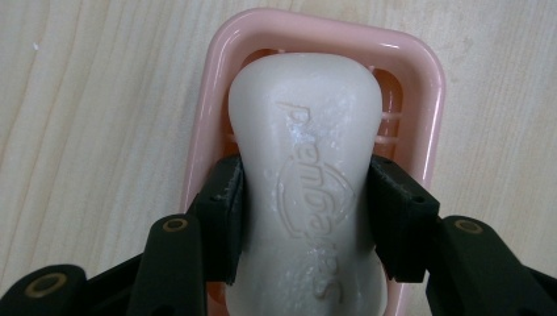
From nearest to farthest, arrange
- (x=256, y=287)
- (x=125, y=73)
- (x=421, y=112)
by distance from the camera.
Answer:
(x=256, y=287), (x=421, y=112), (x=125, y=73)

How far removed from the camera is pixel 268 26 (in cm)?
9.9

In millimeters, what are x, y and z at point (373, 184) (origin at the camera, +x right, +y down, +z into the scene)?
(27, 8, 82)

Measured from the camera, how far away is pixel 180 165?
0.431 ft

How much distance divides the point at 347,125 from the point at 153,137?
0.310ft

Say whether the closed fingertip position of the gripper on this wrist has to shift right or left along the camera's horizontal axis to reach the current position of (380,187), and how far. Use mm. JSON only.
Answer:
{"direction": "right", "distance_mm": 19}

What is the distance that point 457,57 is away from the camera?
13.1 centimetres

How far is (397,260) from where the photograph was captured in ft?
0.232

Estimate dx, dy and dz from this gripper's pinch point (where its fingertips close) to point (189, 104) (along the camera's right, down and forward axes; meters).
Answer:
(-0.050, -0.032, 0.017)

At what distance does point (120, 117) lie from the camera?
13.1cm

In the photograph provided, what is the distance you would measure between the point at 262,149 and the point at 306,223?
22 mm

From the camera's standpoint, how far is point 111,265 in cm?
13.3

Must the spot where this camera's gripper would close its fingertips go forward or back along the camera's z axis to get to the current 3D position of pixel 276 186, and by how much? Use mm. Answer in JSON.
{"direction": "back", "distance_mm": 41}

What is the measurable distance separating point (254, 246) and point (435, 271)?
44mm

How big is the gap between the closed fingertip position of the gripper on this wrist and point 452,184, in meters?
0.075

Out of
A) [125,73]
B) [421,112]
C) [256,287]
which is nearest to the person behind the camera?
[256,287]

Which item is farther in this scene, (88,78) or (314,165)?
(88,78)

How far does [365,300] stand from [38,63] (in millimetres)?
164

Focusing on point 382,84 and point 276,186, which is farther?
point 382,84

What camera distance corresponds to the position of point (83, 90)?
130 millimetres

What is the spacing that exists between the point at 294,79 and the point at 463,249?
5.5cm

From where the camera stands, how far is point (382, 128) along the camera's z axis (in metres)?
0.114

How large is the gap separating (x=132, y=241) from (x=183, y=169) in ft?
0.137

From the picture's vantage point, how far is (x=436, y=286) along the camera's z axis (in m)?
0.065

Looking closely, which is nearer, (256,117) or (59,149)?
(256,117)

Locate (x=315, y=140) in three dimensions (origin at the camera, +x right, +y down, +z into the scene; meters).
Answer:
(0.010, -0.005, 0.074)

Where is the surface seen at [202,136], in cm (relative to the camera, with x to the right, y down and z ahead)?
(-2.6, -0.8, 10.0)
